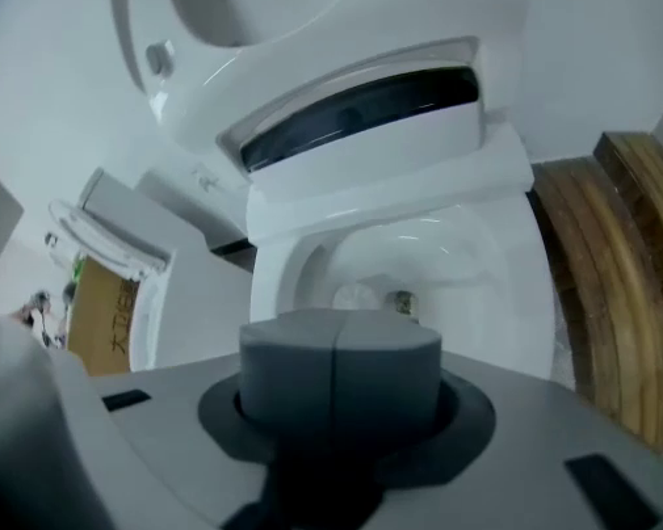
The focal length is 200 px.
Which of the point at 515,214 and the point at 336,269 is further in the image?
the point at 336,269

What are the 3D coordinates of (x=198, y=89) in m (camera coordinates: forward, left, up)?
(0.140, 0.143, 0.174)

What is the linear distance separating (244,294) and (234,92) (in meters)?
0.815

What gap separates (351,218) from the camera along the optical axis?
24.5 centimetres

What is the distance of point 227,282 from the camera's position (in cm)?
76.5

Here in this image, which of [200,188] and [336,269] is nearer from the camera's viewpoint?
[336,269]

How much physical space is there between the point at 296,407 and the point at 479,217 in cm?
24.9

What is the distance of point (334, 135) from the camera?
0.184 meters

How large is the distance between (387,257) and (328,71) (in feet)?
1.044

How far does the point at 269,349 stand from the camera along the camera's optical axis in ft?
0.191

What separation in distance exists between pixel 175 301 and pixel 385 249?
63.9 centimetres

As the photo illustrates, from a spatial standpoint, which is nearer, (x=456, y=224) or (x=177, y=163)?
(x=456, y=224)

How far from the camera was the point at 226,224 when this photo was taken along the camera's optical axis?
795mm

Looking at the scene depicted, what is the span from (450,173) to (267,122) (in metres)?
0.228

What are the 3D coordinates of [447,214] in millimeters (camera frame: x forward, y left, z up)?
(251, -166, 71)

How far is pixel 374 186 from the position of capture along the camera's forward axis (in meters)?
0.218

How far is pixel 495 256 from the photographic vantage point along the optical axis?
0.585 ft

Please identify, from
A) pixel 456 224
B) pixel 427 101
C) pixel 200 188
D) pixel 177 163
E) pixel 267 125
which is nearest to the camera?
pixel 427 101

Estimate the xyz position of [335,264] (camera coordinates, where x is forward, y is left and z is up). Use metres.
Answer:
(0.388, -0.007, 0.001)

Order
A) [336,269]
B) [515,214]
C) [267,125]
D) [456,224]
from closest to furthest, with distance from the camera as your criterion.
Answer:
[515,214] → [267,125] → [456,224] → [336,269]

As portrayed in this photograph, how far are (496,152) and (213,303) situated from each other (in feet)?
2.836

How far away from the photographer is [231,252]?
40.66 inches

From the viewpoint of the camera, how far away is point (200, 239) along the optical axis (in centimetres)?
65.3
